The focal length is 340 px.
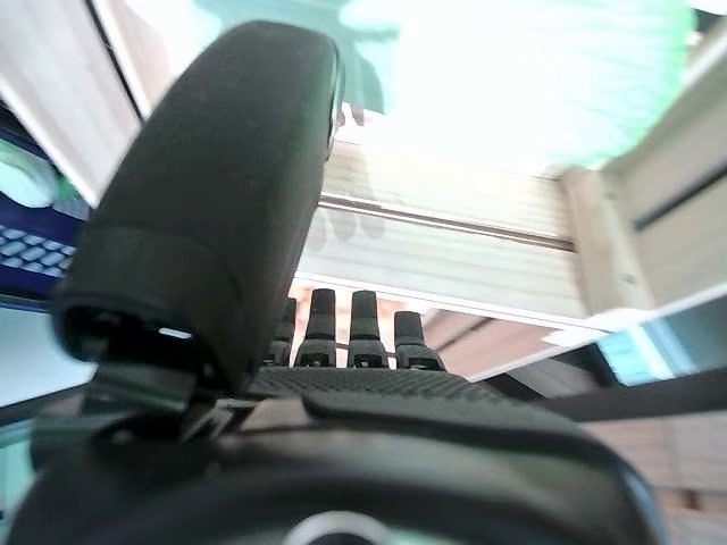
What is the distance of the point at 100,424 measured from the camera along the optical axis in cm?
5.1

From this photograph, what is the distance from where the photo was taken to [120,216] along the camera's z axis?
5.2 centimetres

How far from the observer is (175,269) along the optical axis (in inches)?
1.98

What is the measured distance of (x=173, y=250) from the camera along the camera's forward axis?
0.168 ft

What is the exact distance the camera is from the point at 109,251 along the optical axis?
0.163ft

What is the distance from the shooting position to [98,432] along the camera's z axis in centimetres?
5.1

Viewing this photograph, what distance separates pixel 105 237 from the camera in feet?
0.17

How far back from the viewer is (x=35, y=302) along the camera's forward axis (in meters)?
0.53

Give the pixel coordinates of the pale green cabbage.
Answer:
[511,80]
